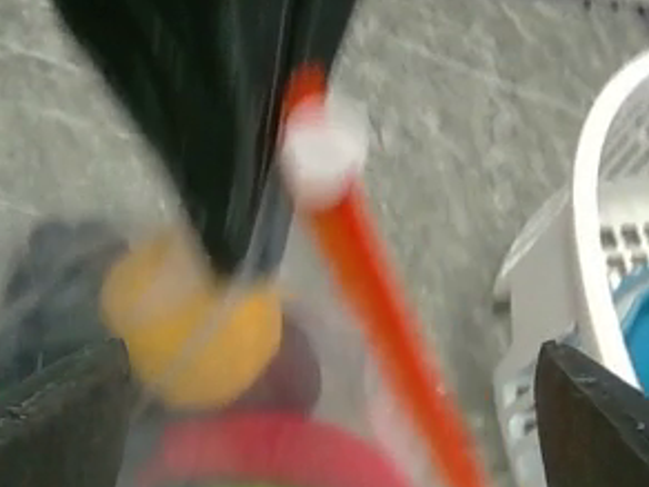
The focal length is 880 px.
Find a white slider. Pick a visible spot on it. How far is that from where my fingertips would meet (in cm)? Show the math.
Where the fingertips would meet: pixel (328, 362), depth ≈ 14.9 cm
White slider: pixel (325, 134), depth ≈ 17.9 cm
Forward = object depth − fingertip depth = 17.9 − 14.9 = 3.0 cm
Right of the fingertips ≈ -0.2 cm
Down from the fingertips ≈ -4.3 cm
Total distance = √(forward² + right² + down²) = √(3.0² + (-0.2)² + (-4.3)²) = 5.2 cm
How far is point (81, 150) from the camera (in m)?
0.525
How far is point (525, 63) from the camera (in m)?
0.693
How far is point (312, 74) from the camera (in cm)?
18.1
